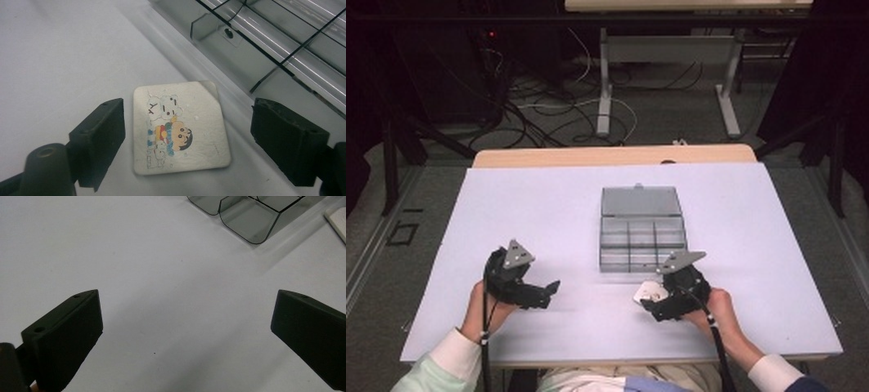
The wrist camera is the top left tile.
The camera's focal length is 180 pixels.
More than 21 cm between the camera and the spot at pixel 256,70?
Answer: no
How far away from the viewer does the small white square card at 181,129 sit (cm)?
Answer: From where the picture was taken, the small white square card at 181,129 is about 11.3 cm away.
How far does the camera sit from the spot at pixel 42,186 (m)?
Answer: Along the camera's viewing axis, the spot at pixel 42,186 is 0.044 m out.
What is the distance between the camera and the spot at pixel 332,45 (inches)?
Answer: The spot at pixel 332,45 appears at a camera distance of 5.6 in.
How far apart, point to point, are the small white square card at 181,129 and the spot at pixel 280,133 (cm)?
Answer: Straight-line distance, the small white square card at 181,129 to the spot at pixel 280,133: 5.7 cm.
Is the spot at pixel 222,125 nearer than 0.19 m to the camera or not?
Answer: yes
